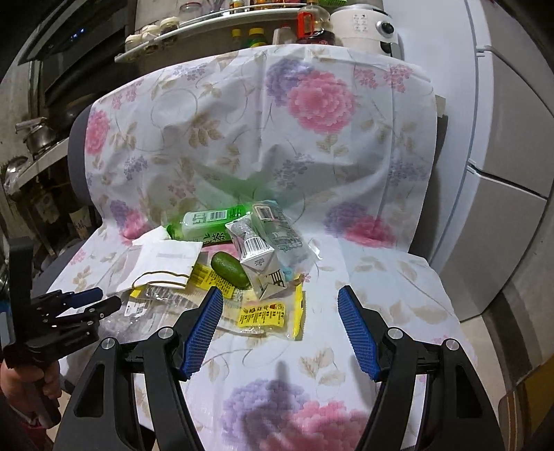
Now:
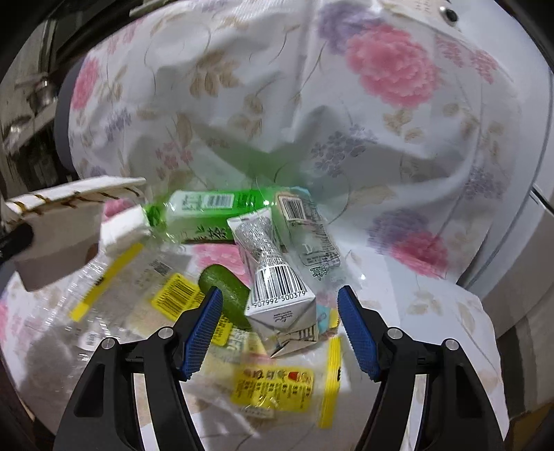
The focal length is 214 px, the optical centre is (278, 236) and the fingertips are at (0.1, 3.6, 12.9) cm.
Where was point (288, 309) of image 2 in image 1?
[261, 257]
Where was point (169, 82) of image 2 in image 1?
[173, 137]
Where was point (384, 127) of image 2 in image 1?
[318, 150]
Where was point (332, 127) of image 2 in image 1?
[284, 157]
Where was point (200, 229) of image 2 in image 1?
[207, 235]
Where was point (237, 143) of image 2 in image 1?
[224, 176]
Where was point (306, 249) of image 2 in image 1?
[274, 235]
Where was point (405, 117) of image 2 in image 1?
[332, 140]
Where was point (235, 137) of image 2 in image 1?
[222, 172]
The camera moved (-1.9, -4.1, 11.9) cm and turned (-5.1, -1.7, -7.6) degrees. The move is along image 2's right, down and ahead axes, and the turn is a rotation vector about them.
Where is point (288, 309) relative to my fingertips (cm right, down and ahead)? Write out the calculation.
In image 1: (261, 257)
Lens distortion: small
With the camera's turn undone = (261, 257) rotated by (5.1, 1.7, 7.6) degrees = (266, 236)
Shift in y = 236 - 309 = -73 px
Pixels from centre = 236 - 236 = 0 px
Depth = (focal length · move down - pixels from centre · move ahead) / shift = (214 · (-4.1) - 0 · 11.9) / (-73) = (-877.4 - 0) / (-73) = -877.4 / (-73) = 12.0 cm
Right of the camera = (x - centre x) · depth / focal length = (288 - 278) · 12.0 / 214 = 0.6 cm
Down from the camera = (y - centre y) · depth / focal length = (309 - 236) · 12.0 / 214 = 4.1 cm
From the fingertips = (right, down, depth) - fingertips = (0.6, 4.1, 12.0) - (0.1, 3.6, 12.9) = (0.5, 0.5, -0.9) cm
If I closed now, would that point be between the fingertips? yes
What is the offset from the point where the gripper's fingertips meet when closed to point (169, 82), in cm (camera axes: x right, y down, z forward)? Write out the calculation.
In image 1: (173, 137)
Lens distortion: too large to triangulate
Depth by eye ≈ 17.4 cm
Right of the camera ≈ -12.7 cm
Down from the camera ≈ -17.9 cm
From the fingertips = (right, down, depth) - fingertips = (-12.7, -17.9, 17.4) - (0.1, 3.6, 12.9) = (-12.8, -21.5, 4.5) cm
If I closed now, would that point be between the fingertips? no
